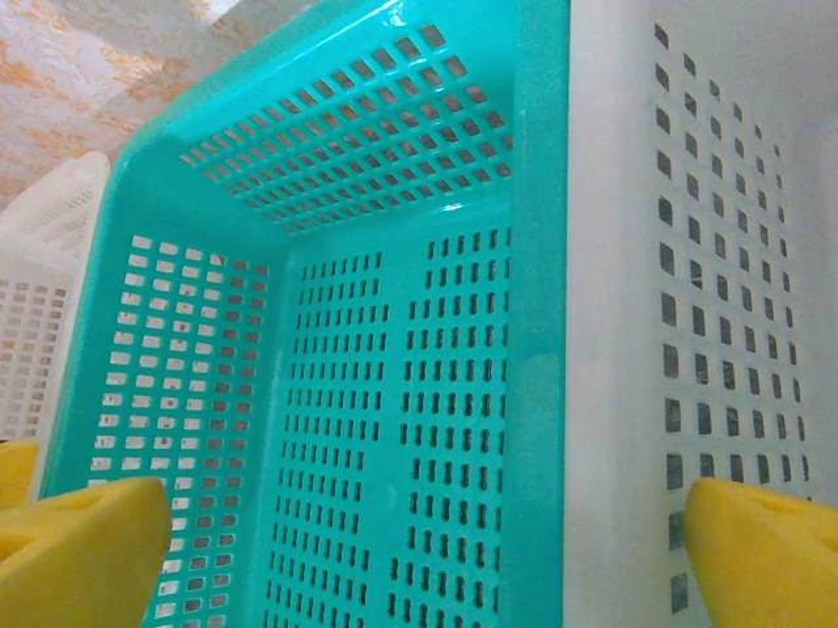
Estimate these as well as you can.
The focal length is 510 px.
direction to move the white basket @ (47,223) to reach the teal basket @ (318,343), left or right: right
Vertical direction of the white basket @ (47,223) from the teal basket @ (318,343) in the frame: up
